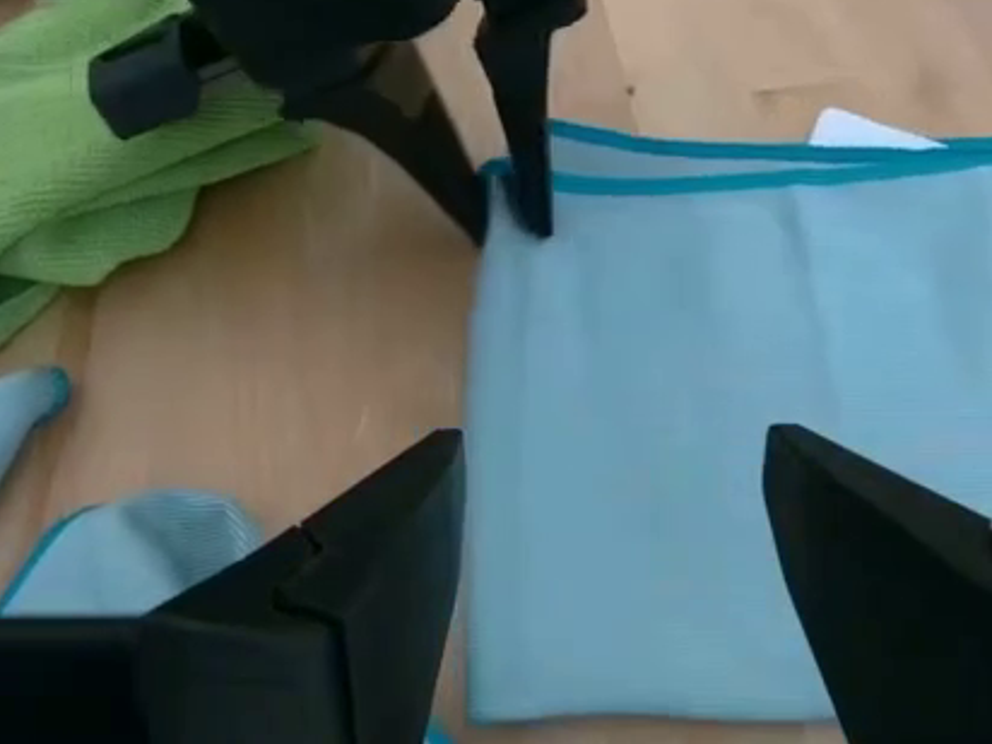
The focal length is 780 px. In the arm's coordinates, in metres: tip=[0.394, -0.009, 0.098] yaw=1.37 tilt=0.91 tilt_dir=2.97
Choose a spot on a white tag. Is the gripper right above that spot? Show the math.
White tag: at (877, 128)
Spot straight below the gripper: (592, 616)
Error right in the image ~ 0.108 m
Error up in the image ~ 0.169 m
Image right, in the arm's axes = (cos(yaw), sin(yaw)) = (cos(1.37), sin(1.37)) = (0.199, 0.980)
Image up, in the arm's axes = (-sin(yaw), cos(yaw)) = (-0.980, 0.199)
Move = error right * image right + error up * image up = 0.108 * (0.199, 0.980) + 0.169 * (-0.980, 0.199) = (-0.144, 0.139) m
Target = tip + move = (0.394, -0.009) + (-0.144, 0.139) = (0.250, 0.130) m
Length of the move = sqrt((-0.144)**2 + 0.139**2) = 0.200 m
Lined up (within 0.02 m)? 0.200 >= 0.02, so no
